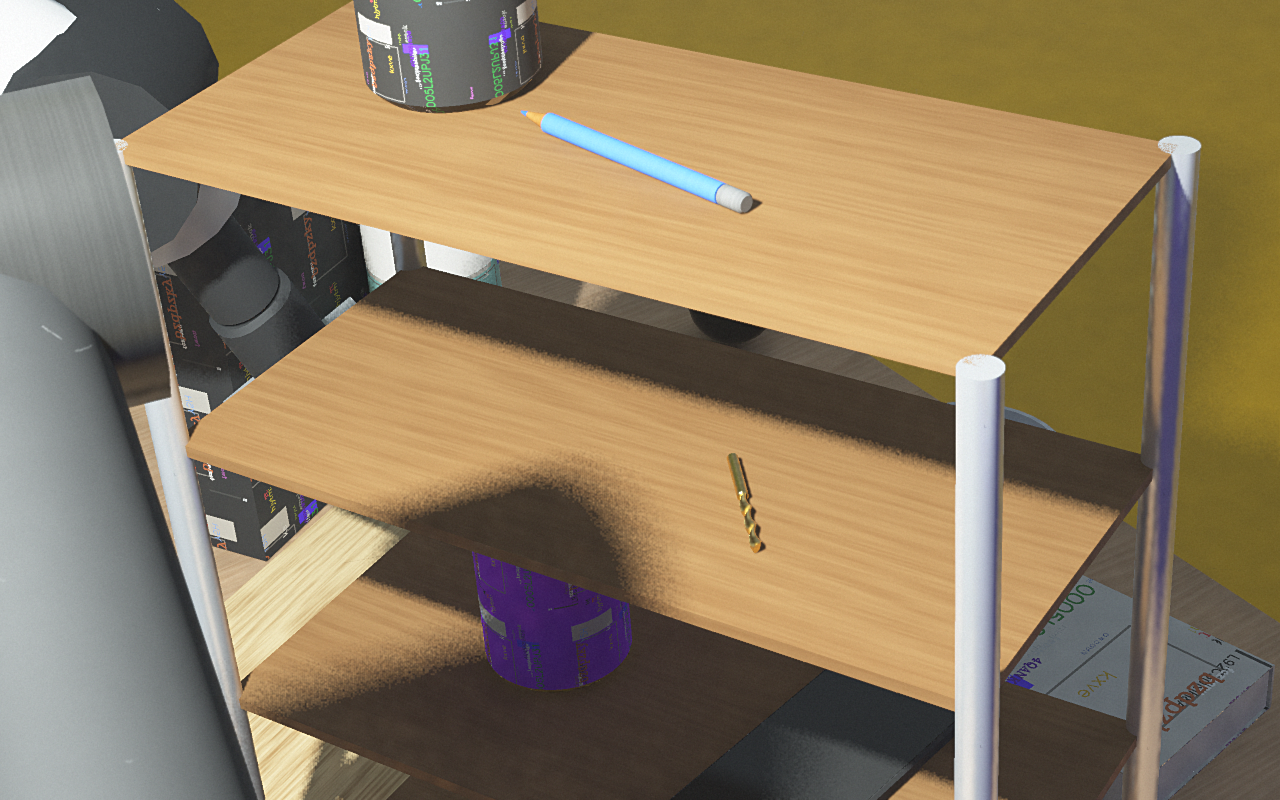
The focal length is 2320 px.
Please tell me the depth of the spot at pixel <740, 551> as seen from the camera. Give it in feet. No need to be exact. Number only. 3
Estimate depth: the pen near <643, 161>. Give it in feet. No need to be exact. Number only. 3
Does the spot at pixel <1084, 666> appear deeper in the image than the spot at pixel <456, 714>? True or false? true
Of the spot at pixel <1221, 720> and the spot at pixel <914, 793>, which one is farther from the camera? spot at pixel <1221, 720>
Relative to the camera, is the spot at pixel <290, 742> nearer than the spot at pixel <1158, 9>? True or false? true
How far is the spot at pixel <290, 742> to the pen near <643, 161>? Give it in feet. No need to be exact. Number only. 2
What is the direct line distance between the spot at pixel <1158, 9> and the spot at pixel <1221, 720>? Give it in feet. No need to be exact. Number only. 9
